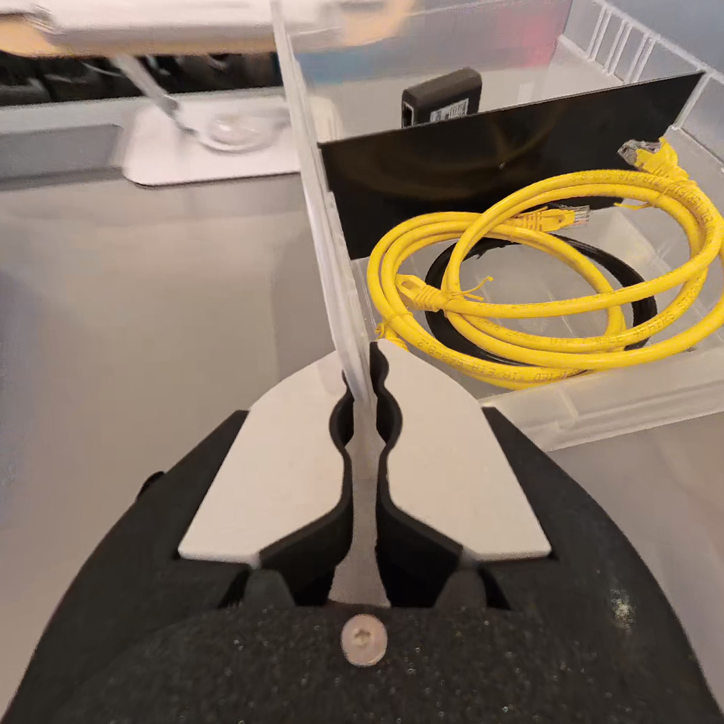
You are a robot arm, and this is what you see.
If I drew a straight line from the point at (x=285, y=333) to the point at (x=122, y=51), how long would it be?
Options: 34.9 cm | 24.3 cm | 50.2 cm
24.3 cm
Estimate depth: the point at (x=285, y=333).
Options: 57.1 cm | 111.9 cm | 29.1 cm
29.1 cm
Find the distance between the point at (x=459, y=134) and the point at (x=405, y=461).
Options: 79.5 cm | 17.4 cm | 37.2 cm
17.4 cm
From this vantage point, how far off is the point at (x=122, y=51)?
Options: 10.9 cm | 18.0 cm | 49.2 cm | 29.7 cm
29.7 cm
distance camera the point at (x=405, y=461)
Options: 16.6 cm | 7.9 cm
7.9 cm
